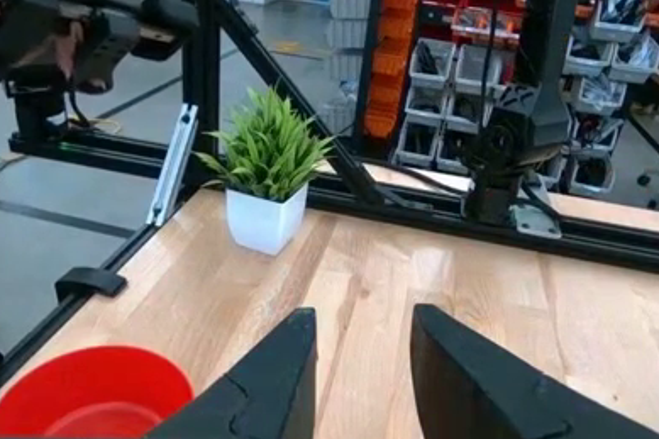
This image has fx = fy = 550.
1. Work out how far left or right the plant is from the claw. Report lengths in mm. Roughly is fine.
41 left
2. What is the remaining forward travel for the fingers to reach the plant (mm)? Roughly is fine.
414
